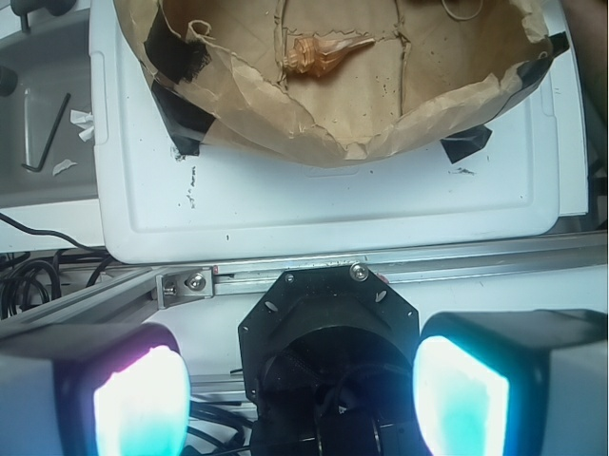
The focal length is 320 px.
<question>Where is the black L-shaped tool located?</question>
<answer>The black L-shaped tool is lying in the grey tray.</answer>
<question>How far into the scene is the spot at pixel [393, 95], counting from the camera in cm? A rough figure will do. Return JSON.</question>
<answer>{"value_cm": 26}</answer>
<question>Estimate the distance between the camera and the seashell located at [323, 52]. I need it in cm. A rough figure will do. Return JSON.</question>
<answer>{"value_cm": 25}</answer>
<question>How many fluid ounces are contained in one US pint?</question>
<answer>16 US fluid ounces</answer>
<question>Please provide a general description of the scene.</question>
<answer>A work area is viewed from above, with an open brown paper container, patched with black tape, resting on a white plastic surface. Metal rails, dark cables and a black bracket occupy the area below it. Two glowing gripper fingers are visible at the lower edge of the view.</answer>
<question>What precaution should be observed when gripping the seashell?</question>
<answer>Apply only gentle pressure.</answer>
